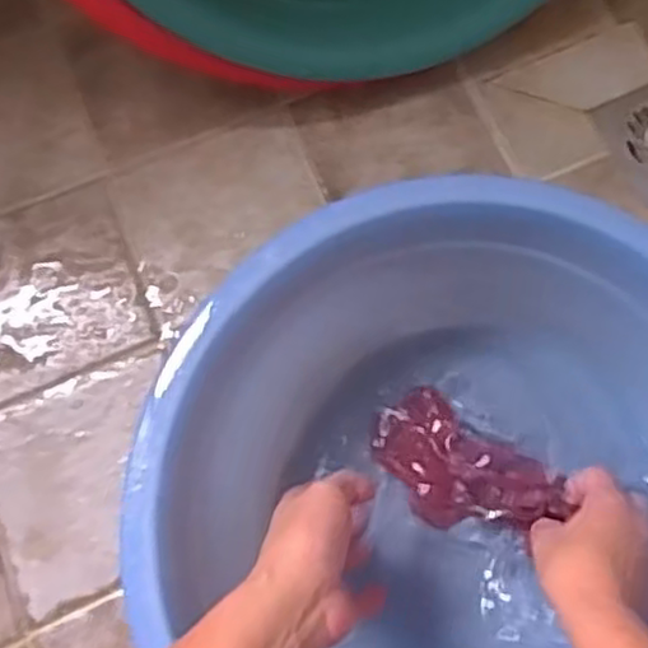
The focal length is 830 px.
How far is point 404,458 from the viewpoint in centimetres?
58.5

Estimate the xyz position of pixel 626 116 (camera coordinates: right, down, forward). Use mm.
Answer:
(257, -176, 666)

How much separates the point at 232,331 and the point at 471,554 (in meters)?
0.236

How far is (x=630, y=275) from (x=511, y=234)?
0.077 metres

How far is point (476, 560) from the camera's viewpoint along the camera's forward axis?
0.574 meters

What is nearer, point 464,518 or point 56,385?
point 464,518

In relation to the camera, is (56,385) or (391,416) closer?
(391,416)

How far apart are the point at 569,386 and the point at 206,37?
37.9 centimetres

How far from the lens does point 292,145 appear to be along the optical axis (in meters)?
0.667

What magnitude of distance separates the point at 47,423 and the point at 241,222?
20.0cm

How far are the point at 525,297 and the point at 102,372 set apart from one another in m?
0.315

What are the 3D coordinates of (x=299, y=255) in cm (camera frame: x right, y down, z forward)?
(-1.2, -4.1, 48.3)

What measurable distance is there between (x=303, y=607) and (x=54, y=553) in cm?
25.6

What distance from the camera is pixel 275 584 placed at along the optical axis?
42.5 centimetres

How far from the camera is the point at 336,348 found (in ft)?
1.845

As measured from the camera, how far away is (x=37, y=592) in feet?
1.997

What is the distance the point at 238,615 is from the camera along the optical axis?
413mm

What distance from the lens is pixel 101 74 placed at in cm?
70.4

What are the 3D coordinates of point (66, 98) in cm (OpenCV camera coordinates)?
(-20.7, -18.7, 69.9)

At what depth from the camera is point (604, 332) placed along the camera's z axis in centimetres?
57.1
